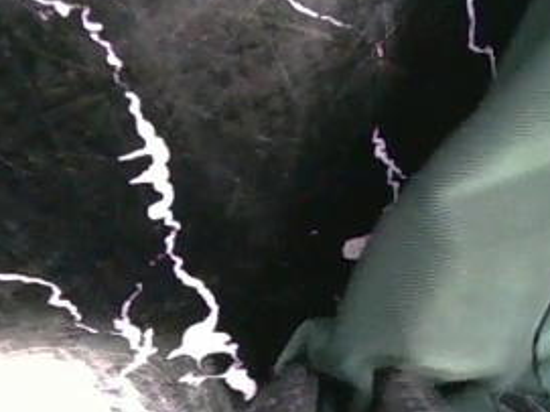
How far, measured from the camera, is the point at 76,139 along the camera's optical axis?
3.96 inches

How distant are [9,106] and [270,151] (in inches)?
1.47

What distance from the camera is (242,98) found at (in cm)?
10.9

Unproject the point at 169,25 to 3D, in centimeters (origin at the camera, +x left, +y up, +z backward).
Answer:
(1.2, 2.1, -9.8)

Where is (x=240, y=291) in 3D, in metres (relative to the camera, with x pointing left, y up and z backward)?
(0.005, -0.014, -0.131)

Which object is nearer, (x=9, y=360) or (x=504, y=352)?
(x=9, y=360)

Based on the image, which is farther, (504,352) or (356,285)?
(504,352)

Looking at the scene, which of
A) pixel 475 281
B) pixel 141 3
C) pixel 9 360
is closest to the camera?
pixel 141 3

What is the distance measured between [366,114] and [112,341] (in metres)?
0.05

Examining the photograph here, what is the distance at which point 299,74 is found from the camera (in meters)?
0.11

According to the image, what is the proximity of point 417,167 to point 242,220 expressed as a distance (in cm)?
3.3

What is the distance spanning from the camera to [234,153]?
0.11 m

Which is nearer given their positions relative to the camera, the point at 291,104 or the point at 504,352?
the point at 291,104

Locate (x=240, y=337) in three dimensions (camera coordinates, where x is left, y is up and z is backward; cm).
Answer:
(0.6, -2.3, -13.7)

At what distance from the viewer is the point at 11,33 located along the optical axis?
0.09 m

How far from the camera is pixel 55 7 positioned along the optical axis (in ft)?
0.30

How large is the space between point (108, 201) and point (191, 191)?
0.01 metres

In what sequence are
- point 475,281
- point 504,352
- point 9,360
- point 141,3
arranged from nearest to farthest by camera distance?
point 141,3, point 9,360, point 475,281, point 504,352

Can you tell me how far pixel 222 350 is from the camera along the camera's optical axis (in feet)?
0.45

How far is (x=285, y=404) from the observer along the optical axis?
0.376 ft

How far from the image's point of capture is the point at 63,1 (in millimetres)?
91

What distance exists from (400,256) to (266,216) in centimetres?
2.3
